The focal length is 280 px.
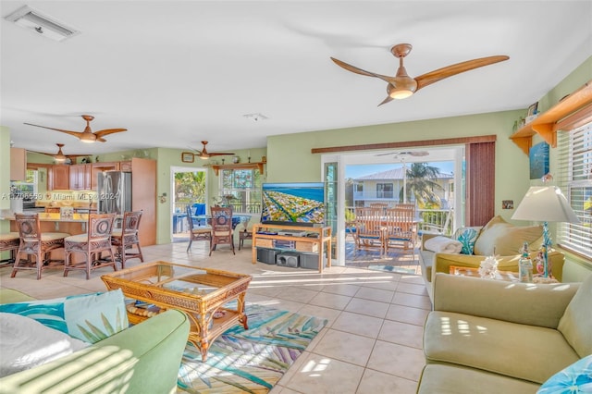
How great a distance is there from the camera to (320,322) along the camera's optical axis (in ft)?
8.61

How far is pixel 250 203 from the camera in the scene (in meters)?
7.07

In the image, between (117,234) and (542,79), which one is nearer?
(542,79)

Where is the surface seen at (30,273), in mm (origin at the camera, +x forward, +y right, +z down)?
(4238, -3959, 1140)

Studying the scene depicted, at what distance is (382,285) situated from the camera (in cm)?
372

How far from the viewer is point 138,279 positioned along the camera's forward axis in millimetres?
2703

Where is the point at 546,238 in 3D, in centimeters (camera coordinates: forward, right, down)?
(207, 182, 30)

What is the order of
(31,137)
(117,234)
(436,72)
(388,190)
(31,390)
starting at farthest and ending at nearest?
(388,190), (31,137), (117,234), (436,72), (31,390)

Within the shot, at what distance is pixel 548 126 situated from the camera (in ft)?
9.07

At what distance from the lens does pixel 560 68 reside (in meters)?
2.45

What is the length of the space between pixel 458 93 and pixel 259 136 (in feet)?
11.2

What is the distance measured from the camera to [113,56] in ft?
7.38

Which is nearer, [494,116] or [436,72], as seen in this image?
[436,72]

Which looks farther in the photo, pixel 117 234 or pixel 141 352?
pixel 117 234

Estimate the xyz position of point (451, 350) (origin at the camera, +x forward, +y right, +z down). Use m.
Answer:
(1.34, 0.74, 0.73)

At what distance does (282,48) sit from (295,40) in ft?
0.50

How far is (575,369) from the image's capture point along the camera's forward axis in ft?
2.66

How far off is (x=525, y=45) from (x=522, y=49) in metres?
0.06

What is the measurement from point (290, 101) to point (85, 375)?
310 cm

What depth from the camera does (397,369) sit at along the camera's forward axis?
1.93 m

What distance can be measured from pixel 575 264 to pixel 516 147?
1781 millimetres

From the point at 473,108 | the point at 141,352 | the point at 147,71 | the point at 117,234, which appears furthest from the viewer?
the point at 117,234

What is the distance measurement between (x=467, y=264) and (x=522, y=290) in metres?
0.77
